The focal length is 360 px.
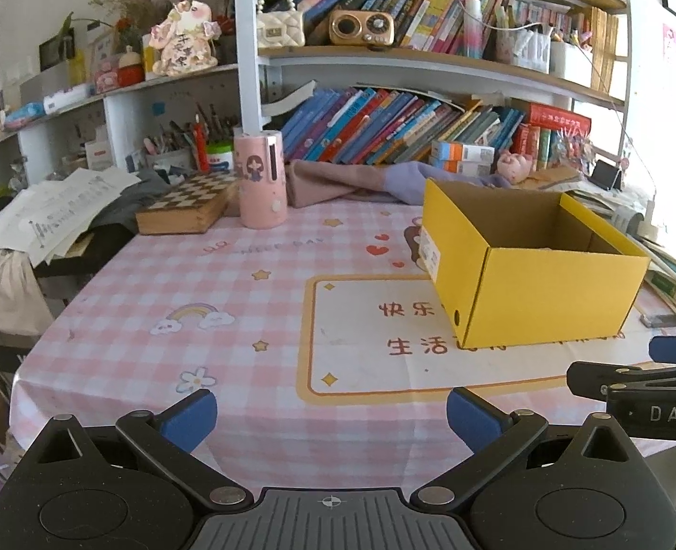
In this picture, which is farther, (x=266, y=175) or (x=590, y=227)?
(x=266, y=175)

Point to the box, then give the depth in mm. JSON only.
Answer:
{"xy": [546, 291], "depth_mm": 315}

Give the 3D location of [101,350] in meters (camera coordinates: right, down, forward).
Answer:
(-0.278, 0.083, 0.344)

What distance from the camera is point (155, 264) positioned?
1.687ft

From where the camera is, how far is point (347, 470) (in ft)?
0.976

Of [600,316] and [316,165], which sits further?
[316,165]

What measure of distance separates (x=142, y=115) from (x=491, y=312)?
42.92 inches

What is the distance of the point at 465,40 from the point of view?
0.656m

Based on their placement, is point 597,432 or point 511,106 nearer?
point 597,432

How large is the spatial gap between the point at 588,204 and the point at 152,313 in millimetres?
814

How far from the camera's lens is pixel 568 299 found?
322mm

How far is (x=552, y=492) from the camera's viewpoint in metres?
0.051

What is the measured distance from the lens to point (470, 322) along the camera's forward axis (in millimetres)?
335

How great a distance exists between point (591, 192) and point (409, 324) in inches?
22.83

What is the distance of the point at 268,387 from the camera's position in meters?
0.311

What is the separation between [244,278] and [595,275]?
434 millimetres

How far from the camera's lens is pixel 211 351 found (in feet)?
1.151

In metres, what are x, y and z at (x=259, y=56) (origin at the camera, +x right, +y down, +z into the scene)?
(-0.168, -0.480, 0.658)
